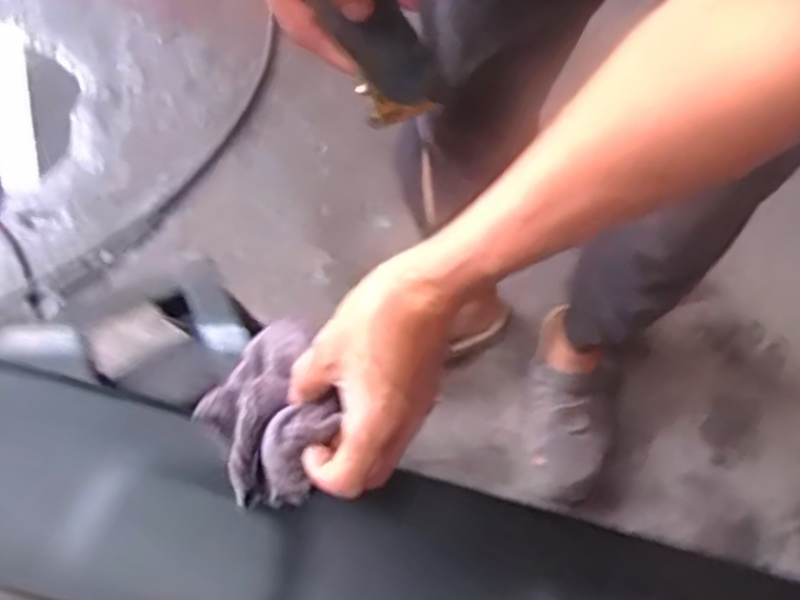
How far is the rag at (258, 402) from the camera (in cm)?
49.1
